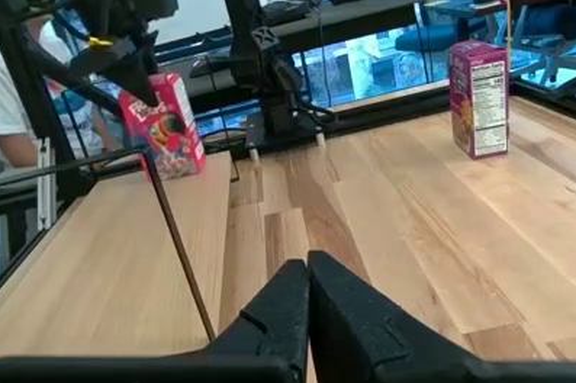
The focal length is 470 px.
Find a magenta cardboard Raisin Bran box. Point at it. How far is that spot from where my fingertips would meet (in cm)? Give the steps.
Where the fingertips would meet: pixel (307, 269), depth: about 10.9 cm
Magenta cardboard Raisin Bran box: pixel (476, 58), depth: about 51.2 cm
Ahead = object depth - fingertip depth = 51.2 - 10.9 = 40.3 cm
Right of the fingertips: about 22.4 cm
Down from the fingertips: about -16.2 cm
Total distance = sqrt(ahead^2 + right^2 + down^2) = sqrt(40.3^2 + 22.4^2 + (-16.2)^2) = 48.9 cm
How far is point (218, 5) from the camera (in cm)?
327.4
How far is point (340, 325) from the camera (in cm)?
7.3
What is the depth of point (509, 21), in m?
2.299
